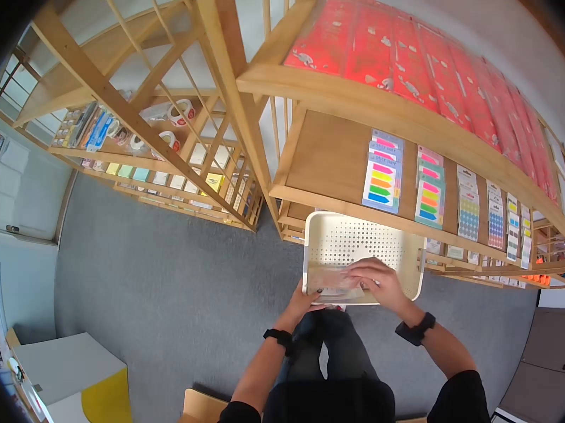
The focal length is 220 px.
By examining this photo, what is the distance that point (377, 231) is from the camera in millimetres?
619

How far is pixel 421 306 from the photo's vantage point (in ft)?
3.864

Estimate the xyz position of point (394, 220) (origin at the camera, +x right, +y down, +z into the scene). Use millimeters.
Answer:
(213, 16, 375)

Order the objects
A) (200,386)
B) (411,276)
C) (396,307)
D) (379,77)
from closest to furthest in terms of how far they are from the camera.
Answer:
(379,77) < (396,307) < (411,276) < (200,386)

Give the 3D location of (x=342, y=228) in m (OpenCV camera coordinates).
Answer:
(0.179, 0.051, 0.627)

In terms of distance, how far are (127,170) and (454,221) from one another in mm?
1063

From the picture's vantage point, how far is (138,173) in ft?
2.251

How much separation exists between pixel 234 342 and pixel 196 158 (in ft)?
3.465

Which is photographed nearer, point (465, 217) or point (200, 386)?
point (465, 217)

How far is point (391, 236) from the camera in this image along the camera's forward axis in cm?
61.7

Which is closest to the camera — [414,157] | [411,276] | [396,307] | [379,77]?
[379,77]

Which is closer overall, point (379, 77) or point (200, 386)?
point (379, 77)

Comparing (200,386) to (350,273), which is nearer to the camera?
(350,273)

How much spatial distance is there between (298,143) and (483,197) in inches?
19.14

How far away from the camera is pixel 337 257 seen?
2.059ft

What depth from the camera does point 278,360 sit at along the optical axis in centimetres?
37.5

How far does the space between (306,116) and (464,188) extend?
403mm

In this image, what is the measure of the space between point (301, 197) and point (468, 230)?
1.298ft

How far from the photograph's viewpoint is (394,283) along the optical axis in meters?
0.353

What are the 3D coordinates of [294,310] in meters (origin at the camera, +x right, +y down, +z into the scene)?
(0.027, 0.240, 0.487)

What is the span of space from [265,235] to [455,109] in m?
1.223

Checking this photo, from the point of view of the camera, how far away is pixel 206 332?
112.7cm

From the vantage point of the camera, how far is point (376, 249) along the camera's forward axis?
622 mm
